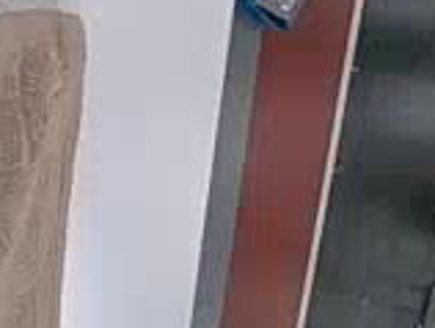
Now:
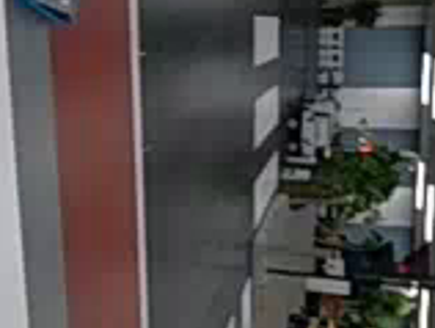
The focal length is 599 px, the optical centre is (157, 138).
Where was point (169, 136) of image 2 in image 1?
[365, 159]
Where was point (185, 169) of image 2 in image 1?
[375, 197]
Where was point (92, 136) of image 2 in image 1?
[284, 147]
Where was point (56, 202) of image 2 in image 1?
[233, 208]
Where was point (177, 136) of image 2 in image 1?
[374, 161]
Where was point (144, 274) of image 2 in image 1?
[307, 297]
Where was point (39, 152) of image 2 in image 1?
[228, 156]
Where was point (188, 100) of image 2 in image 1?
[394, 125]
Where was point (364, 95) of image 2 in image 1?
out of view
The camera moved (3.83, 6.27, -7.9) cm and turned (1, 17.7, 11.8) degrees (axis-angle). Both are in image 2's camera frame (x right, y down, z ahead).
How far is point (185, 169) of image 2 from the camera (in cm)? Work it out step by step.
Same point in image 1: (375, 197)
Lens distortion: small
With the camera's turn undone = (375, 197) rotated by (-1, -17.7, -11.8) degrees = (190, 179)
Disparity in y = 179 − 169 = 10 px
Pixels from centre = 179 − 138 = 41 px
Depth = (focal length × move down − pixels from centre × move ahead) ÷ disparity = (599 × 6.27 − 41 × (-7.9)) ÷ 10 = (3755.73 − (-323.9)) ÷ 10 = 4079.63 ÷ 10 = 408.0 cm
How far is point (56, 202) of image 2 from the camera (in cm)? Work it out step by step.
Same point in image 1: (233, 208)
Lens distortion: small
With the camera's turn undone = (233, 208) rotated by (-1, -17.7, -11.8) degrees = (62, 221)
Disparity in y = 221 − 202 = 19 px
Pixels from centre = 221 − 138 = 83 px
Depth = (focal length × move down − pixels from centre × move ahead) ÷ disparity = (599 × 6.27 − 83 × (-7.9)) ÷ 19 = (3755.73 − (-655.7)) ÷ 19 = 4411.43 ÷ 19 = 232.2 cm
